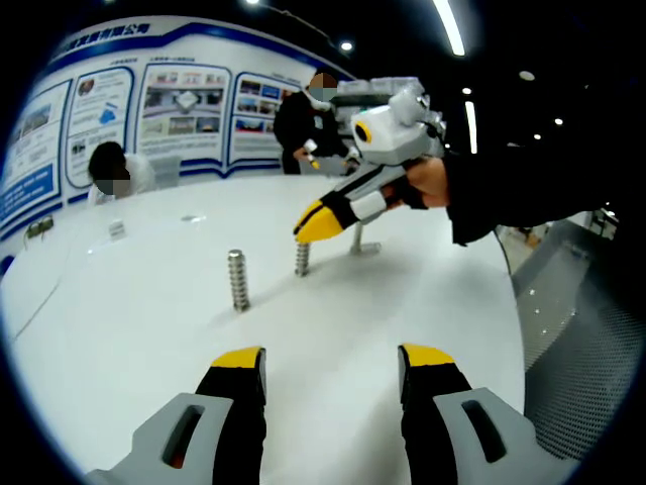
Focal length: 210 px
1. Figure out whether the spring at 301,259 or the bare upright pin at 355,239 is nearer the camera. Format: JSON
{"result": "spring"}
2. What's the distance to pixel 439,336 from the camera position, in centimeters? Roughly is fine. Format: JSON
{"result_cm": 17}
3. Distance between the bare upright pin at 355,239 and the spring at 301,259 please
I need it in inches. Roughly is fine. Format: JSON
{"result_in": 4}
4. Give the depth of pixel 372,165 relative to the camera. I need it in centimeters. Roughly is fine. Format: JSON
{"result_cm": 24}
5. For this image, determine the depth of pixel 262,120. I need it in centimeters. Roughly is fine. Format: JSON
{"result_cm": 208}
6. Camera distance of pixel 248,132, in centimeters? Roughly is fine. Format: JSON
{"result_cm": 203}
